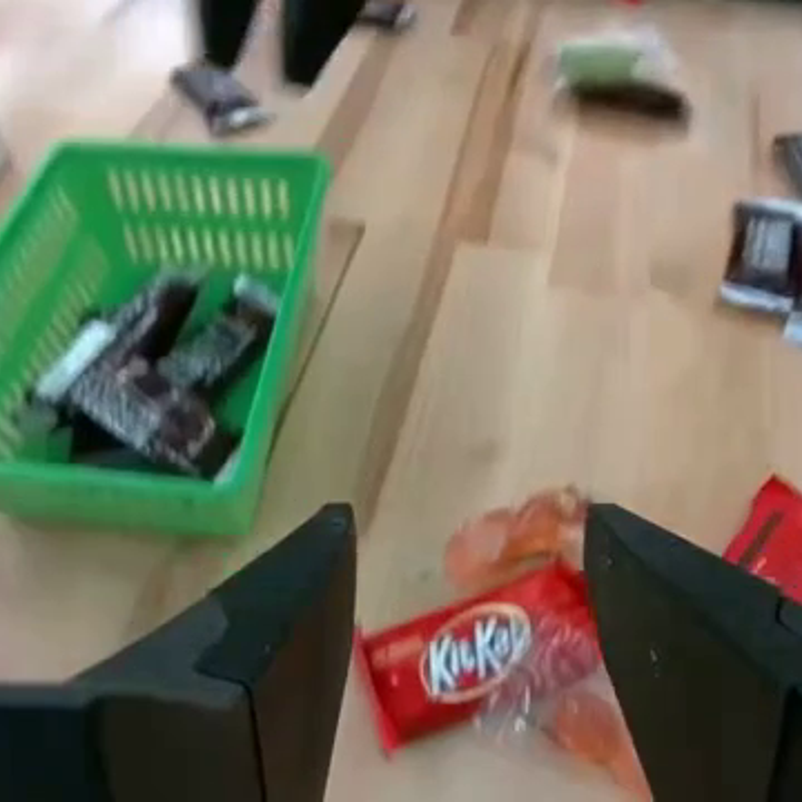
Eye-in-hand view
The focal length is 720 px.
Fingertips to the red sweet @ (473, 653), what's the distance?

11 cm

